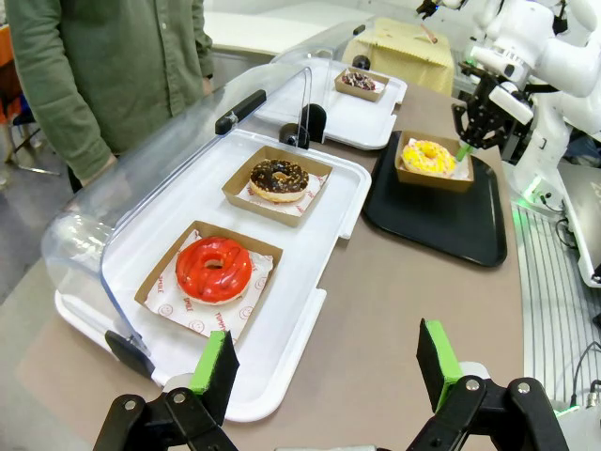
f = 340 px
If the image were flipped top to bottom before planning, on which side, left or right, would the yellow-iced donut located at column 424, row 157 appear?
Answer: right
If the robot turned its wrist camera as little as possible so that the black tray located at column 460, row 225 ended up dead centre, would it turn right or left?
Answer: right
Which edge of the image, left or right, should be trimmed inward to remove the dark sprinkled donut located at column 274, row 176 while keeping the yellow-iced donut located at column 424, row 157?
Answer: left
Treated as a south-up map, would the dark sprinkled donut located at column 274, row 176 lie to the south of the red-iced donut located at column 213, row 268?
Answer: yes
